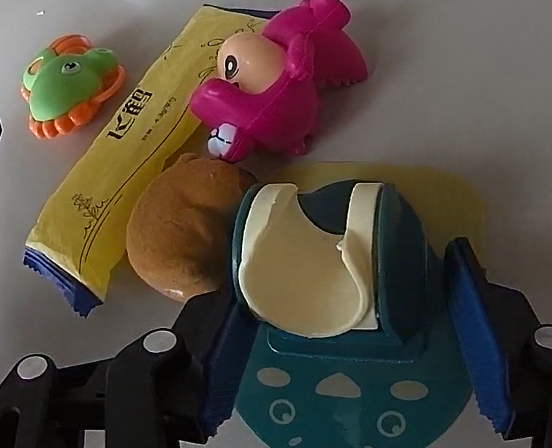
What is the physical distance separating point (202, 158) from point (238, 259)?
4.9 cm

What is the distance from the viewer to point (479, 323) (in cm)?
8.5

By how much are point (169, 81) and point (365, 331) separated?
0.400 ft

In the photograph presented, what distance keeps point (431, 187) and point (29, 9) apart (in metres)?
0.329

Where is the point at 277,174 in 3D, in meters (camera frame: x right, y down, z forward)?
(0.000, -0.017, 0.154)

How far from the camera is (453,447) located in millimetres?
105

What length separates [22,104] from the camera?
0.228 meters

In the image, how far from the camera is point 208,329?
9.1 centimetres

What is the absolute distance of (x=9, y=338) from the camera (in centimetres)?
16.5

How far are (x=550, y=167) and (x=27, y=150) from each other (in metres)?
0.235

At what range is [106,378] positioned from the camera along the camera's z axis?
76 millimetres

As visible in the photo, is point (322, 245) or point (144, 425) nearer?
point (144, 425)

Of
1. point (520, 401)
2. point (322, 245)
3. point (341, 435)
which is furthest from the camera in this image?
point (341, 435)

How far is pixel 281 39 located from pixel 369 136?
0.147 feet

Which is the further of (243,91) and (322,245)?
(243,91)

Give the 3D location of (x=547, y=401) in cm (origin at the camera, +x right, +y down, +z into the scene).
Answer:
(4.4, 3.3, 6.3)

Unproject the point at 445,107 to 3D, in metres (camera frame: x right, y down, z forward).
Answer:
(0.058, -0.040, 0.144)

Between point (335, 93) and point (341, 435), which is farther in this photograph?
point (335, 93)

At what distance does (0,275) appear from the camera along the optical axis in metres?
0.180

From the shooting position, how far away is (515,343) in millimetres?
76

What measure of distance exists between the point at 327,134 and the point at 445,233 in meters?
0.055

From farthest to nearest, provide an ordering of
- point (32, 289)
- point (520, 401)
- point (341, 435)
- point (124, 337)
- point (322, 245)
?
1. point (32, 289)
2. point (124, 337)
3. point (341, 435)
4. point (322, 245)
5. point (520, 401)

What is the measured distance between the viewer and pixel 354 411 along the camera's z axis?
117 millimetres
